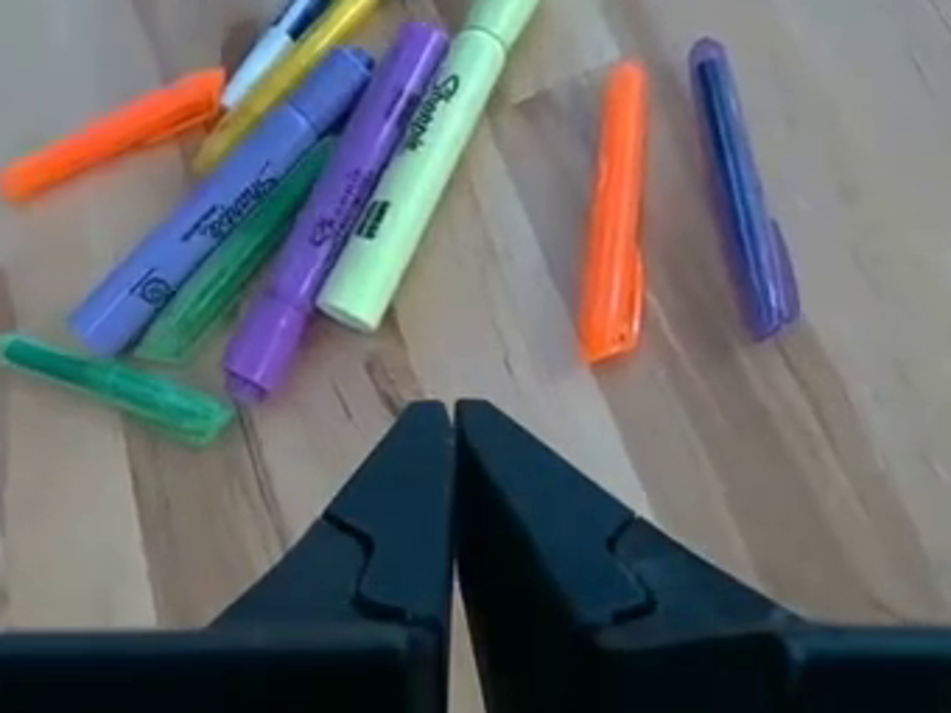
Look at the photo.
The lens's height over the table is 233 mm.
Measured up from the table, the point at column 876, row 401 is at 0 mm.
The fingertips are 126 mm off the table.
